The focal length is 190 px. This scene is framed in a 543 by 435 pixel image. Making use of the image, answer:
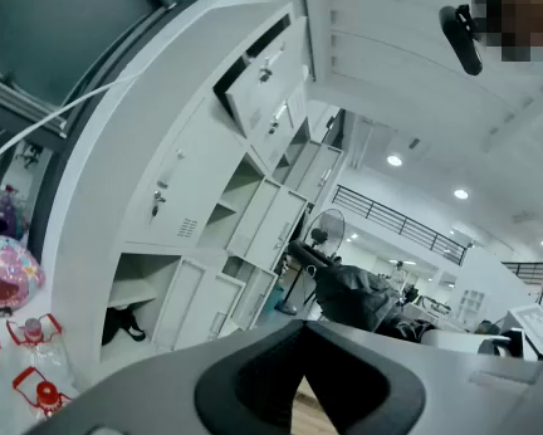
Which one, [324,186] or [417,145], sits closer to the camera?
[324,186]

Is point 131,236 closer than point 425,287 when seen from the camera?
Yes

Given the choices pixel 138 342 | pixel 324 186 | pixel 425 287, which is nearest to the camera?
pixel 138 342

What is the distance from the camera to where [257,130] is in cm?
68.2

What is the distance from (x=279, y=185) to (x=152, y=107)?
2.004 feet

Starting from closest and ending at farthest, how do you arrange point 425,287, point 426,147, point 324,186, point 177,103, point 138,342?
point 177,103 < point 138,342 < point 324,186 < point 426,147 < point 425,287

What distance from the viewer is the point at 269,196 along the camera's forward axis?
922mm

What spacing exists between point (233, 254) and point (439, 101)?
2084mm

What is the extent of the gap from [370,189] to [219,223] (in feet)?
18.52

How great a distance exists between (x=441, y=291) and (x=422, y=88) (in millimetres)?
6833

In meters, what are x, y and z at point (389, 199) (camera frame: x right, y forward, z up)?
(3.642, 5.231, 0.628)

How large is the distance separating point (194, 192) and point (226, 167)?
0.15 m

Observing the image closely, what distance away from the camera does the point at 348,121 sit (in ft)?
14.06

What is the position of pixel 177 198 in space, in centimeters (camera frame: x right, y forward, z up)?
(-26.4, 52.0, 5.7)

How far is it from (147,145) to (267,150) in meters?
0.50

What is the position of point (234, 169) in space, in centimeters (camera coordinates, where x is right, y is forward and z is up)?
(-13.6, 68.8, 17.6)

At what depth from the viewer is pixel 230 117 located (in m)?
0.54

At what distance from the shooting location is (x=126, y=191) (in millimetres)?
397

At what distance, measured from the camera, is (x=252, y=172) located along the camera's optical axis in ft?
3.18

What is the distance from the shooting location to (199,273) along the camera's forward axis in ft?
2.16

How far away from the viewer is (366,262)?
5231 millimetres

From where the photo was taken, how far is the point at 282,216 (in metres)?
0.91
